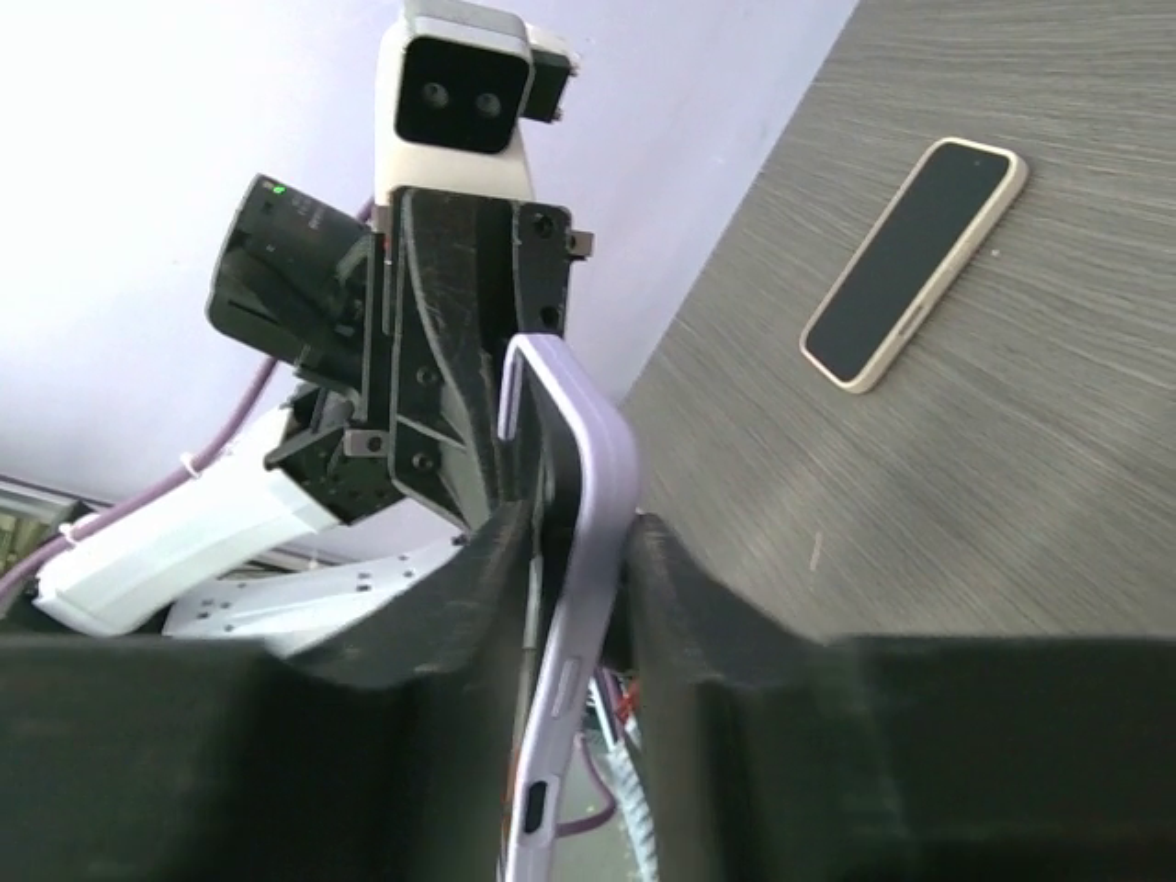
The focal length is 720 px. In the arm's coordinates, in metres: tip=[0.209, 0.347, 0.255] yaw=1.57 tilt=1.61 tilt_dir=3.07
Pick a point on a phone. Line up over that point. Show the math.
Phone: pixel (958, 192)
Where the gripper would land: (577, 527)
Offset right in the image ≈ 0.053 m
Offset up in the image ≈ 0.283 m
Image right, in the arm's axes = (cos(yaw), sin(yaw)) = (cos(1.57), sin(1.57)) = (0.001, 1.000)
Image up, in the arm's axes = (-sin(yaw), cos(yaw)) = (-1.000, 0.001)
Move = offset right × image right + offset up × image up = 0.053 × (0.001, 1.000) + 0.283 × (-1.000, 0.001) = (-0.283, 0.053) m
New position = tip + move = (0.209, 0.347) + (-0.283, 0.053) = (-0.074, 0.400) m
Length of the move = √((-0.283)² + 0.053²) = 0.288 m
Lined up to begin with (within 0.02 m)? 0.288 ≥ 0.02, so no
